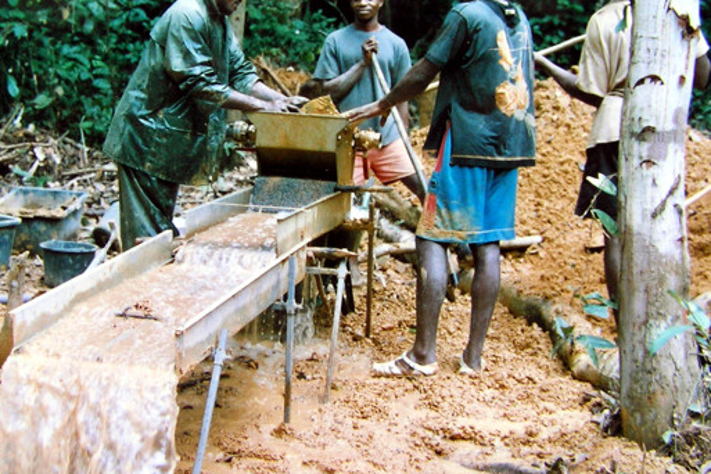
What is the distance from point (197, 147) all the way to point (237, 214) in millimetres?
475

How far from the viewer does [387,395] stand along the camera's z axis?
4.77m

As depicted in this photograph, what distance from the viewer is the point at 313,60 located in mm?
10297

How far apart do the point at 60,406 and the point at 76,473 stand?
0.25 metres

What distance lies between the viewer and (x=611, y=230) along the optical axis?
3.42m

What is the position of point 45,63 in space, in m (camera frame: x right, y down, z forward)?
(-3.36, -1.88, 9.22)

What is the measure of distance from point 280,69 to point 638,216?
6.92 metres

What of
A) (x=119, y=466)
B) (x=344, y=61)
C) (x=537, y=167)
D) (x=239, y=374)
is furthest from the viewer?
(x=537, y=167)

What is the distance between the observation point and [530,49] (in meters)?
4.81

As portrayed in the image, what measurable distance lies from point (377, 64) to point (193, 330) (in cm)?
343

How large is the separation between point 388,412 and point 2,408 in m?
2.04

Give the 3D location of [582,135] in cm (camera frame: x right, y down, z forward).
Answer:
(212, -95, 826)

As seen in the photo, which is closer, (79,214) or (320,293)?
(320,293)

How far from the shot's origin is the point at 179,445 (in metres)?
4.07

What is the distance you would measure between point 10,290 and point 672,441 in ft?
12.0

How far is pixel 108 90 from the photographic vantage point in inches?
376

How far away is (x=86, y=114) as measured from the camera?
938 centimetres

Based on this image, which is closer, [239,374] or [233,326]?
[233,326]

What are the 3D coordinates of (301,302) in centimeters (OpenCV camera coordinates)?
(-35, 42, 562)

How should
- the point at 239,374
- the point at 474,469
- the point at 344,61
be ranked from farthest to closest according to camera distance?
the point at 344,61 → the point at 239,374 → the point at 474,469

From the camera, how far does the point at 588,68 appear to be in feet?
16.7

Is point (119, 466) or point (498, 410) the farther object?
point (498, 410)

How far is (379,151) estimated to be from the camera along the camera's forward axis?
6.28 metres
